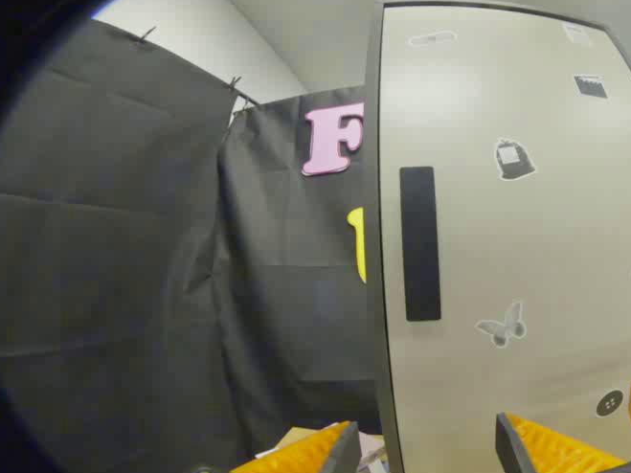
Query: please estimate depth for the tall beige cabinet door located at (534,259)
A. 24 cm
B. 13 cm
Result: A
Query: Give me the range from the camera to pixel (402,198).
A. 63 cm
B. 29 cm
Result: B
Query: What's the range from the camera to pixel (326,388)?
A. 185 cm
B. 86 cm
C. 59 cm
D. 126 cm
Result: B
